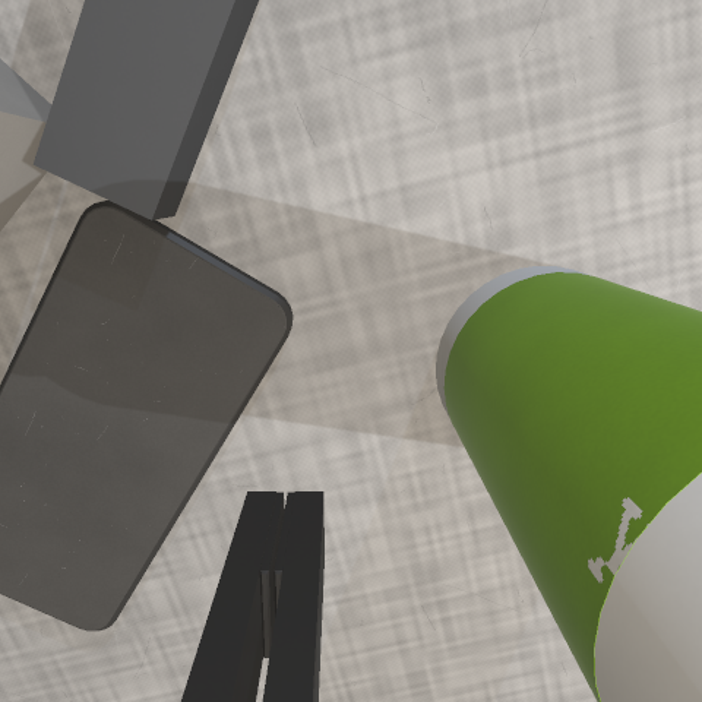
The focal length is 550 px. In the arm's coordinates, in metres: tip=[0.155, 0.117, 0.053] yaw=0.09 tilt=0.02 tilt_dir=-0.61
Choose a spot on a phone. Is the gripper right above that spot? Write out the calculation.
Phone: at (107, 417)
Where the gripper would land: (305, 383)
Offset right in the image ~ -0.063 m
Offset up in the image ~ -0.008 m
Image right, in the arm's axes = (cos(yaw), sin(yaw)) = (cos(0.09), sin(0.09)) = (0.996, 0.090)
Image up, in the arm's axes = (-sin(yaw), cos(yaw)) = (-0.090, 0.996)
Move = offset right * image right + offset up * image up = -0.063 * (0.996, 0.090) + (-0.008) * (-0.090, 0.996) = (-0.062, -0.014) m
Goal = tip + move = (0.155, 0.117) + (-0.062, -0.014) = (0.093, 0.103) m
Distance to move = sqrt((-0.062)**2 + (-0.014)**2) = 0.064 m
Lined up (within 0.02 m)? 0.064 >= 0.02, so no
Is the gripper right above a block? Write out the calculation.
Block: at (141, 97)
Where the gripper would land: (305, 383)
Offset right in the image ~ -0.040 m
Offset up in the image ~ 0.084 m
Image right, in the arm's axes = (cos(yaw), sin(yaw)) = (cos(0.09), sin(0.09)) = (0.996, 0.090)
Image up, in the arm's axes = (-sin(yaw), cos(yaw)) = (-0.090, 0.996)
Move = offset right * image right + offset up * image up = -0.040 * (0.996, 0.090) + 0.084 * (-0.090, 0.996) = (-0.047, 0.080) m
Goal = tip + move = (0.155, 0.117) + (-0.047, 0.080) = (0.108, 0.197) m
Distance to move = sqrt((-0.047)**2 + 0.080**2) = 0.093 m
Lined up (within 0.02 m)? 0.093 >= 0.02, so no
